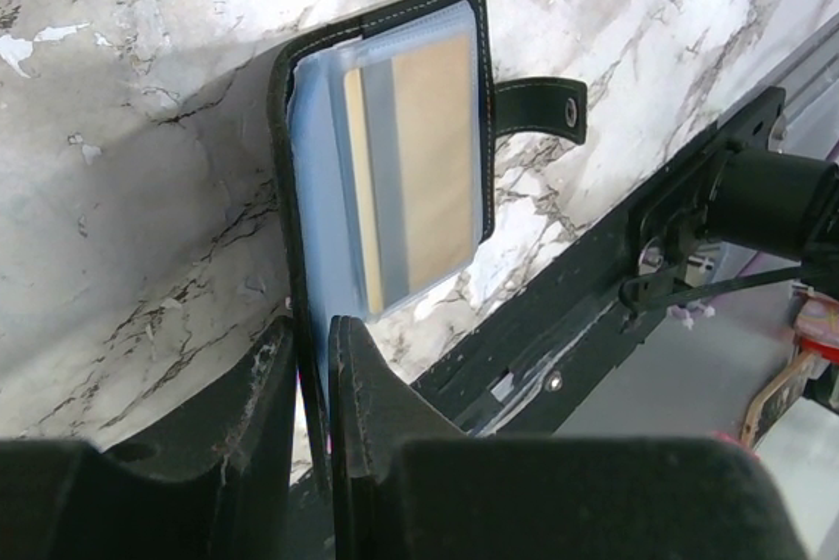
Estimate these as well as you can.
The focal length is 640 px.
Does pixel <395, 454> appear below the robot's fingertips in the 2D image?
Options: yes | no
yes
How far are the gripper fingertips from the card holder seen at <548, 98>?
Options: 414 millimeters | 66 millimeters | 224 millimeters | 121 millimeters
121 millimeters
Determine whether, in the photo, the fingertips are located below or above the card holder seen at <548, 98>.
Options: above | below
below
